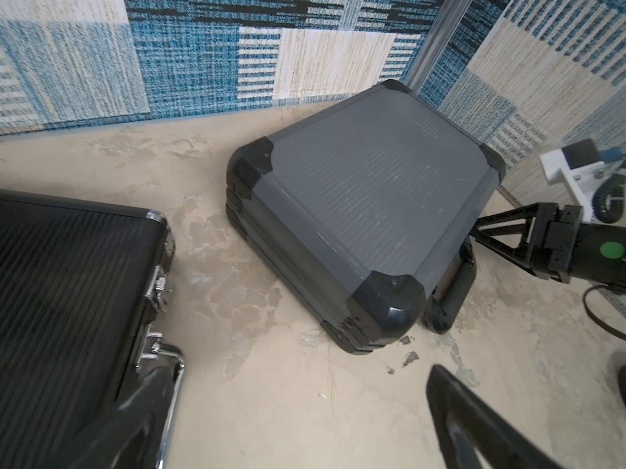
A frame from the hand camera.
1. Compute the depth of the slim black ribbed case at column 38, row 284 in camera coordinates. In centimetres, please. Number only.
16.9
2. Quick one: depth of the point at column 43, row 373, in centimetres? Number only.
14.8
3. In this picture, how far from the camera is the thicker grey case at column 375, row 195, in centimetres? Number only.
26.3
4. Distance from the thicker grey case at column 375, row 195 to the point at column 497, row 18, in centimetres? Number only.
47.0
